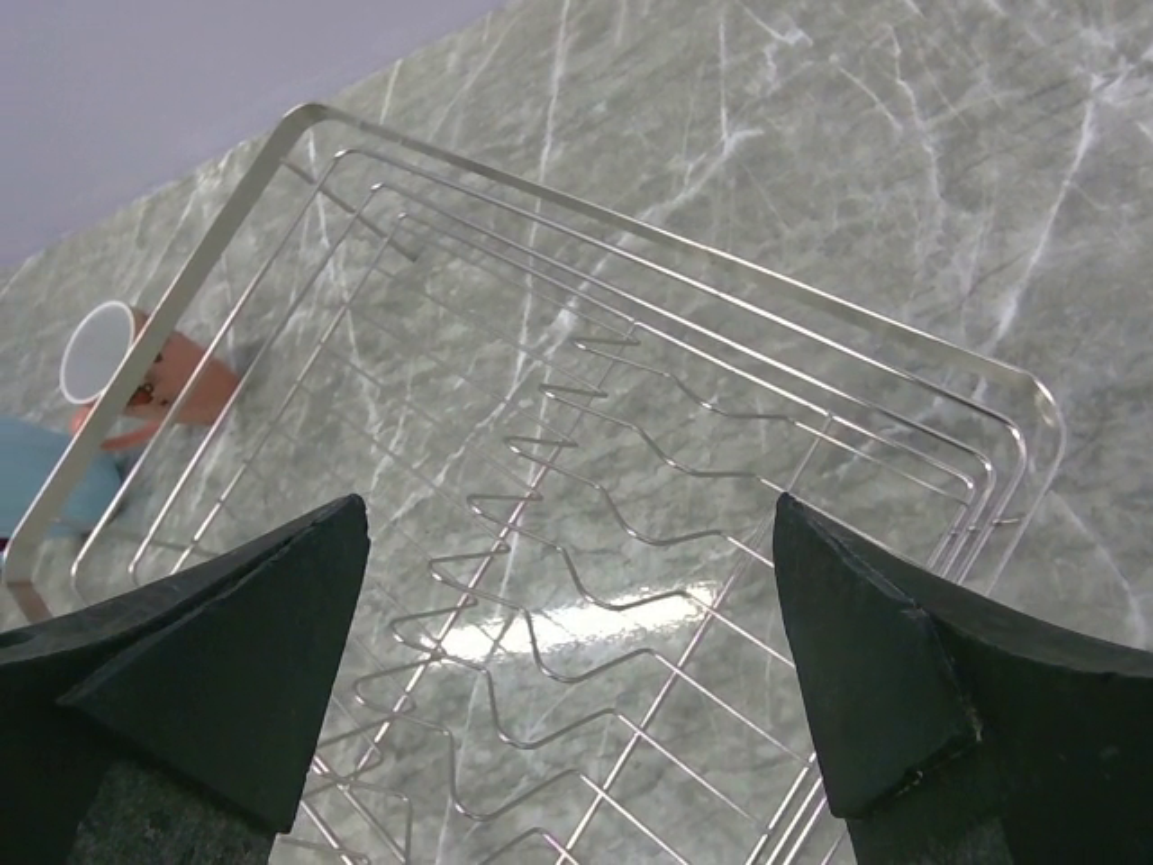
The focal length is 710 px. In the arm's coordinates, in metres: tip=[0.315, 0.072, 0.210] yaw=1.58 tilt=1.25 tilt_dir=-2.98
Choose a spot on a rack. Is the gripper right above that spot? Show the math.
Rack: pixel (570, 400)
Spot straight below the gripper: (769, 602)
Offset right in the picture ≈ -0.099 m
Offset up in the picture ≈ 0.111 m
Picture right, in the arm's axes = (cos(yaw), sin(yaw)) = (cos(1.58), sin(1.58)) = (-0.009, 1.000)
Picture up, in the arm's axes = (-sin(yaw), cos(yaw)) = (-1.000, -0.009)
Move = offset right × picture right + offset up × picture up = -0.099 × (-0.009, 1.000) + 0.111 × (-1.000, -0.009) = (-0.110, -0.100) m
Target = tip + move = (0.315, 0.072) + (-0.110, -0.100) = (0.205, -0.028) m
Length of the move = √((-0.110)² + (-0.100)²) = 0.149 m
Lined up (within 0.02 m)? 0.149 ≥ 0.02, so no
